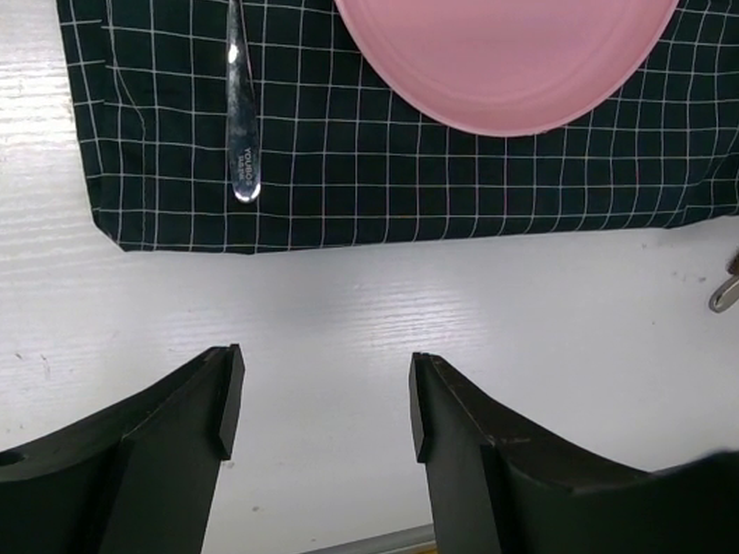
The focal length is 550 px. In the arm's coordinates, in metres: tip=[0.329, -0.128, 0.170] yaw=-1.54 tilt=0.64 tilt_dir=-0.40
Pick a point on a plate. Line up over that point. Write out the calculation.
Plate: pixel (501, 48)
Spot straight below the gripper: (250, 250)
Gap right in the image ≈ 0.135 m
Gap up in the image ≈ 0.101 m
Image right, in the arm's axes = (cos(yaw), sin(yaw)) = (cos(-1.54), sin(-1.54)) = (0.031, -1.000)
Image up, in the arm's axes = (-sin(yaw), cos(yaw)) = (1.000, 0.031)
Move = gap right × image right + gap up × image up = 0.135 × (0.031, -1.000) + 0.101 × (1.000, 0.031) = (0.105, -0.132) m
Goal = tip + move = (0.329, -0.128) + (0.105, -0.132) = (0.434, -0.260) m
Length of the move = √(0.105² + (-0.132)²) = 0.169 m
Lined up to begin with (within 0.02 m)? 0.169 ≥ 0.02, so no
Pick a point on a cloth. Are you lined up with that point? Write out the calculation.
Cloth: pixel (672, 153)
Spot straight below the gripper: (250, 250)
Gap right in the image ≈ 0.255 m
Gap up in the image ≈ 0.047 m
Image right, in the arm's axes = (cos(yaw), sin(yaw)) = (cos(-1.54), sin(-1.54)) = (0.031, -1.000)
Image up, in the arm's axes = (-sin(yaw), cos(yaw)) = (1.000, 0.031)
Move = gap right × image right + gap up × image up = 0.255 × (0.031, -1.000) + 0.047 × (1.000, 0.031) = (0.055, -0.254) m
Goal = tip + move = (0.329, -0.128) + (0.055, -0.254) = (0.384, -0.382) m
Length of the move = √(0.055² + (-0.254)²) = 0.260 m
Lined up (within 0.02 m)? 0.260 ≥ 0.02, so no
